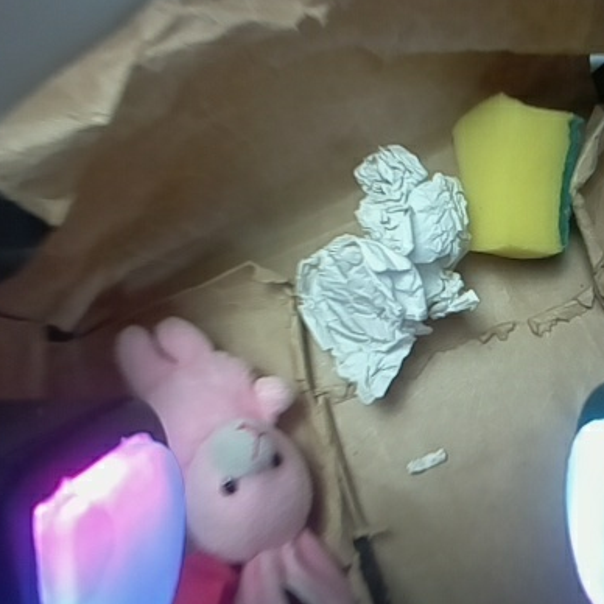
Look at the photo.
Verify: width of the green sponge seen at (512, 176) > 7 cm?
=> No.
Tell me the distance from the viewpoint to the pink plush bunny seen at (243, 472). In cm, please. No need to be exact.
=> The depth is 14 cm.
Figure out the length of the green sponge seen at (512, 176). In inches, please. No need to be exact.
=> Approximately 2 in.
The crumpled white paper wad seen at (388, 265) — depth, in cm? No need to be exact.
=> 14 cm, roughly.
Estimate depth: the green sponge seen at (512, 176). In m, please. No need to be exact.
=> 0.17 m from the camera.
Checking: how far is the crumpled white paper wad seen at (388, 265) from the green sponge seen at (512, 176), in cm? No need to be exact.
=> They're about 6 cm apart.
